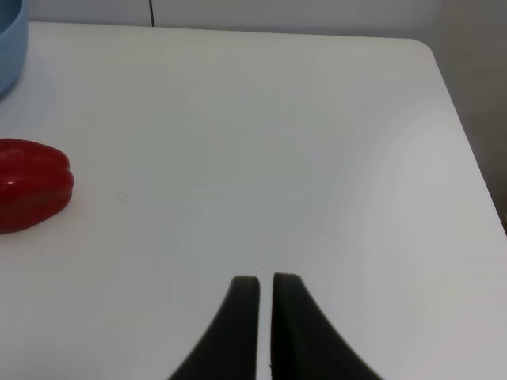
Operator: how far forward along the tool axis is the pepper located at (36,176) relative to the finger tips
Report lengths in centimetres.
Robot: 27.1 cm.
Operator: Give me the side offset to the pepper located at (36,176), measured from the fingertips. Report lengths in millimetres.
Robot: Left by 180 mm.
